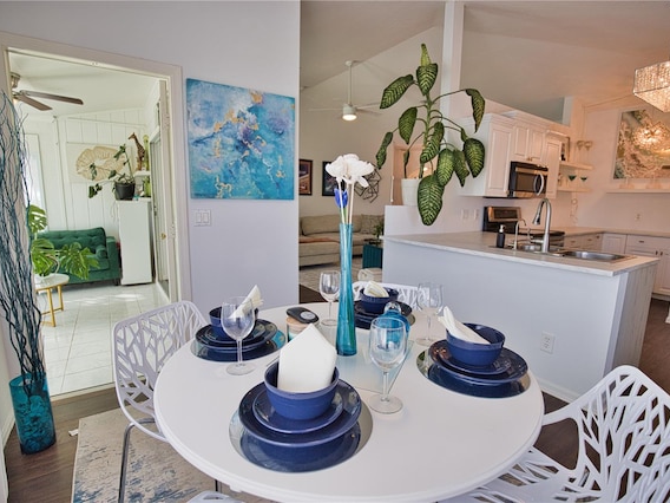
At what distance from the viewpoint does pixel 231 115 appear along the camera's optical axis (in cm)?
246

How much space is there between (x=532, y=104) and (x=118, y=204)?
5881mm

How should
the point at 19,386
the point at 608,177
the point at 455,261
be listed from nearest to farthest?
the point at 19,386, the point at 455,261, the point at 608,177

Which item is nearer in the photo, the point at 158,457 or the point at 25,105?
the point at 158,457

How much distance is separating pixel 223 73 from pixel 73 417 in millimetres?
2326

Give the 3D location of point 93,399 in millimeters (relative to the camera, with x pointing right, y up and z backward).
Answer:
(-1527, -937, -2245)

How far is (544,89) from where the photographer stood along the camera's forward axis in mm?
4569

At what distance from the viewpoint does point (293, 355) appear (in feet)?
2.86

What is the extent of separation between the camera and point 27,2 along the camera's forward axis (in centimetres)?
180

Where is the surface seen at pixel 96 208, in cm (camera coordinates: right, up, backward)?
(-358, 64, -531)

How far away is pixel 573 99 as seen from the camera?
15.7 feet

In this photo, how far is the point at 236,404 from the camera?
0.91m

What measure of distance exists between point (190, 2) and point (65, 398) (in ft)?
8.57

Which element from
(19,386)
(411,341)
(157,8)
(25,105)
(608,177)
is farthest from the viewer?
(608,177)

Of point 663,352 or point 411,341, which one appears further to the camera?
point 663,352

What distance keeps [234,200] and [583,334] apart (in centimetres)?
241

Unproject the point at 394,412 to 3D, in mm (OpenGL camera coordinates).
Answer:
(148, -400, -887)

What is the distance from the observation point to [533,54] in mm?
3741

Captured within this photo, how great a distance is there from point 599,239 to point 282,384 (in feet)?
17.6

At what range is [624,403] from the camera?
104cm

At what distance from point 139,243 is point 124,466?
13.6ft

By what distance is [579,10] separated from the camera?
2.81m

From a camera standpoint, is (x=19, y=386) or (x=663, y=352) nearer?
(x=19, y=386)
